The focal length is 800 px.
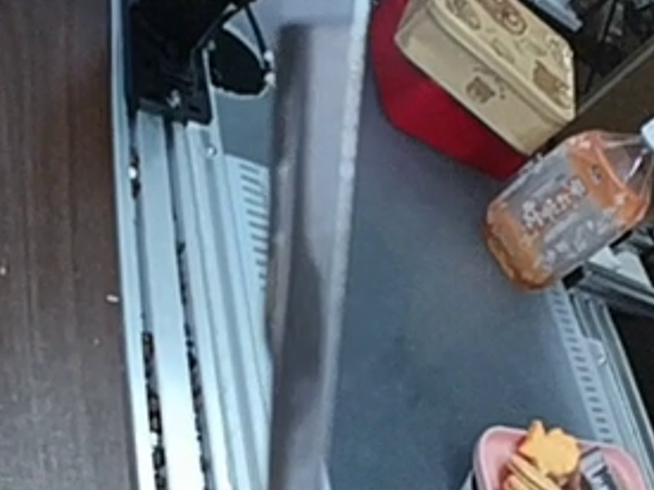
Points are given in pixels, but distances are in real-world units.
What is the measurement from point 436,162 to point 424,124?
0.134 feet

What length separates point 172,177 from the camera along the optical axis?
550mm

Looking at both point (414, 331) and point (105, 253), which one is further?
point (414, 331)

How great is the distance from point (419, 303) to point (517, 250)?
0.487ft

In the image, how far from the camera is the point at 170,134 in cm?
57.5

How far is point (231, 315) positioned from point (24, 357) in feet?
0.484

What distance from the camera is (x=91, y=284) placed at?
453 millimetres

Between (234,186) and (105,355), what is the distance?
0.191m

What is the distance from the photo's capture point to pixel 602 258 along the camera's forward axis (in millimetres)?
878

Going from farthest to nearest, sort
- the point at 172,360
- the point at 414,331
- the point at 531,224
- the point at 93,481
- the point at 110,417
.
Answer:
the point at 531,224, the point at 414,331, the point at 172,360, the point at 110,417, the point at 93,481

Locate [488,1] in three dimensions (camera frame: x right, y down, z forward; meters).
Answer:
(0.172, -0.258, 0.812)

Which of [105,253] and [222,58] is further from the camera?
[222,58]

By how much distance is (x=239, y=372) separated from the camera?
1.577ft

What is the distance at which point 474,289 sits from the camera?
704 millimetres

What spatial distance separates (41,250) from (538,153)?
1.683 ft

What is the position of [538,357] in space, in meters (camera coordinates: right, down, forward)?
(0.194, 0.101, 0.709)

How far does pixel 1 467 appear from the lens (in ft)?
1.158

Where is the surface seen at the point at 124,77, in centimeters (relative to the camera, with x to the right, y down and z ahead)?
(-15.1, -12.7, 58.0)

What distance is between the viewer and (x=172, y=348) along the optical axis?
1.519 ft

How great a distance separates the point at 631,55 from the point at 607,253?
2840mm

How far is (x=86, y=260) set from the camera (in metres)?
0.461

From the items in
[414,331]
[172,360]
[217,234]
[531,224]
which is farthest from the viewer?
[531,224]

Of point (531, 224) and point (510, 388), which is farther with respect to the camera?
point (531, 224)
